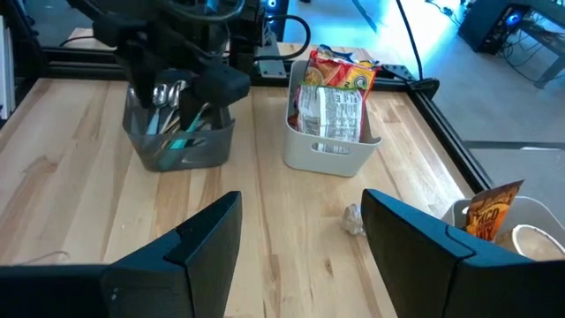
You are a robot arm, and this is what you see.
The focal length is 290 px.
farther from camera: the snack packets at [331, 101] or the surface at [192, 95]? snack packets at [331, 101]
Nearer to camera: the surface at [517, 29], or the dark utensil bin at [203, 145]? dark utensil bin at [203, 145]
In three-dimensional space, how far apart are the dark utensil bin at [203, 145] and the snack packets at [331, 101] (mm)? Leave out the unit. 196
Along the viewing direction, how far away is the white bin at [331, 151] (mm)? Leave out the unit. 405
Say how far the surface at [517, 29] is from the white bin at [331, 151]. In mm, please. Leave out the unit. 3528
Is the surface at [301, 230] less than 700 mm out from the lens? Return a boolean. True
